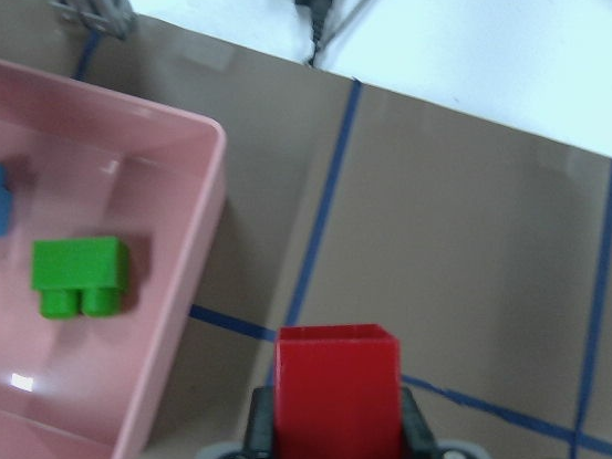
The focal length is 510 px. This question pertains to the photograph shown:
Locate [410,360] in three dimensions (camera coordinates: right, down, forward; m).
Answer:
(0.082, 0.103, 0.408)

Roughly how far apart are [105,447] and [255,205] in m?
0.222

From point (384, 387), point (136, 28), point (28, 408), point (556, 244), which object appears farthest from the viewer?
point (136, 28)

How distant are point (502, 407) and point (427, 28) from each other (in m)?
0.358

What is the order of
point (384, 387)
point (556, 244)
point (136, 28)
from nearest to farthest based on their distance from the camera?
point (384, 387) → point (556, 244) → point (136, 28)

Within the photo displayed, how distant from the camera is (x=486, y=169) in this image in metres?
0.459

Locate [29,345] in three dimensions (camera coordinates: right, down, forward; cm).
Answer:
(-21.9, 9.2, 40.1)

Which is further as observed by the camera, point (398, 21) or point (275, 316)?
point (398, 21)

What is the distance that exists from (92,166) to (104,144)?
0.030 m

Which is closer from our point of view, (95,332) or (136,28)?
(95,332)

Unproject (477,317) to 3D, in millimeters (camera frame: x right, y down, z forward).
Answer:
(139, 72, 420)

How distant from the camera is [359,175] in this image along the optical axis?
1.488 ft

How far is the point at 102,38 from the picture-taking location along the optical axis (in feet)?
1.588

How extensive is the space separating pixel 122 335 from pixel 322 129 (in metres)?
0.245

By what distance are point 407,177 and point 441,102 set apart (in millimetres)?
92

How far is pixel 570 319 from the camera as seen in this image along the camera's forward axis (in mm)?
421

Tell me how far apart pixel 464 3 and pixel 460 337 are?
0.337 m

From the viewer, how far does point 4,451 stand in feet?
1.091

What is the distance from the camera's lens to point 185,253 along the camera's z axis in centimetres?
34.8

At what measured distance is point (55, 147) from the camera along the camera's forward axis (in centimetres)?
44.5

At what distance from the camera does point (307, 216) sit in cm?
44.1

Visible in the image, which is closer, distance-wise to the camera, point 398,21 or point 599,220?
point 599,220

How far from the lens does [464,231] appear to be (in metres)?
0.441
